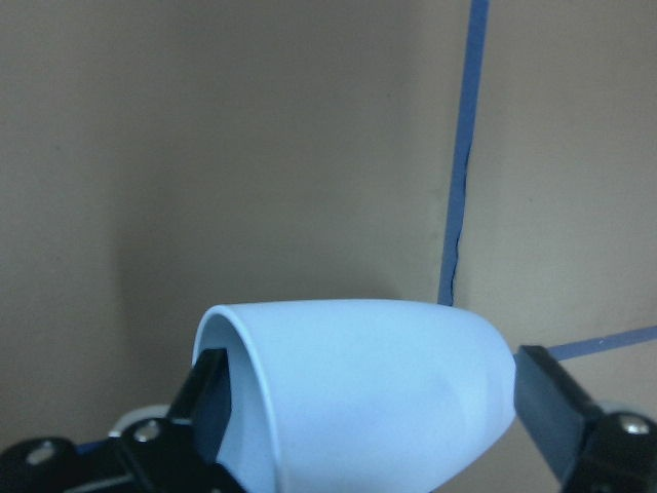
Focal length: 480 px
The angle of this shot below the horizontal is 62 degrees.
